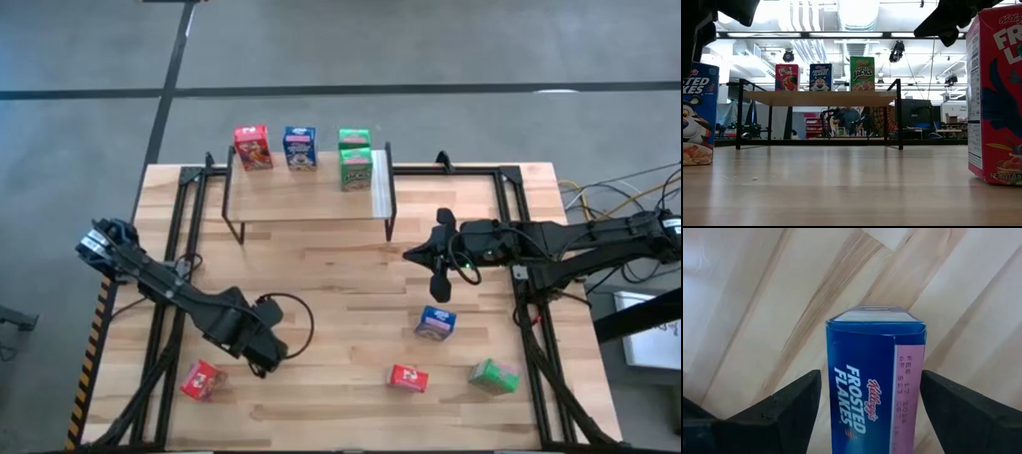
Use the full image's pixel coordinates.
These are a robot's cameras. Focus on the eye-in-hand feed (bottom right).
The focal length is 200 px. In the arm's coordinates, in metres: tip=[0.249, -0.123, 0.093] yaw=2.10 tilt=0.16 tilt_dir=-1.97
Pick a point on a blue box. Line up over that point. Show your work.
Blue box: at (876, 379)
Going straight down, the gripper lands at: (871, 378)
Offset right in the image ≈ 0.003 m
Offset up in the image ≈ 0.007 m
Image right, in the arm's axes = (cos(yaw), sin(yaw)) = (cos(2.10), sin(2.10)) = (-0.505, 0.863)
Image up, in the arm's axes = (-sin(yaw), cos(yaw)) = (-0.863, -0.505)
Move = offset right * image right + offset up * image up = 0.003 * (-0.505, 0.863) + 0.007 * (-0.863, -0.505) = (-0.008, -0.001) m
Target = tip + move = (0.249, -0.123) + (-0.008, -0.001) = (0.241, -0.124) m
Length of the move = sqrt((-0.008)^2 + (-0.001)^2) = 0.008 m
Lined up to begin with (within 0.02 m)? 0.008 < 0.02, so yes
